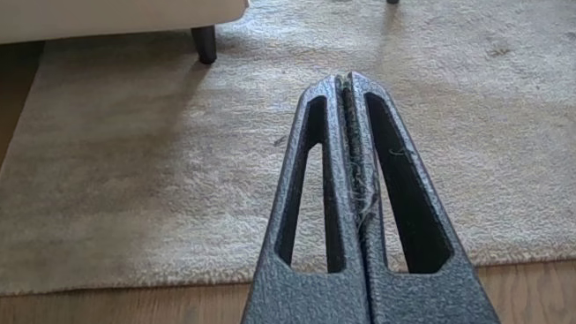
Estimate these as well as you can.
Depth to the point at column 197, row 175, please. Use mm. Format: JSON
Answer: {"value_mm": 924}
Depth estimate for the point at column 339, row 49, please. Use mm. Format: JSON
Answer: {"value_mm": 1069}
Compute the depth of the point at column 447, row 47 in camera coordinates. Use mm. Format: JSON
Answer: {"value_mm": 1053}
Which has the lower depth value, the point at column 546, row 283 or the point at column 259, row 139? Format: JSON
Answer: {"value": "point at column 546, row 283"}
